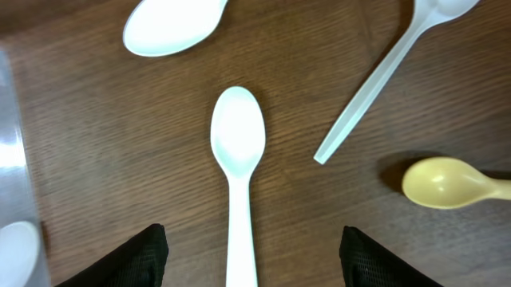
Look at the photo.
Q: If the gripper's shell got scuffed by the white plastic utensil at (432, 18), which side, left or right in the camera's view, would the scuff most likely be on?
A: right
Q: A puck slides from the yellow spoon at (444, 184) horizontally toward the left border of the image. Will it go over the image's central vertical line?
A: yes
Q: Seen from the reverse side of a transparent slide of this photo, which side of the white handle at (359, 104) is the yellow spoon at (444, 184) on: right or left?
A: left
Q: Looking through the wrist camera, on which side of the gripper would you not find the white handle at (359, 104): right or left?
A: left
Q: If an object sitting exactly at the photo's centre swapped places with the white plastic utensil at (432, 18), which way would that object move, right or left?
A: right
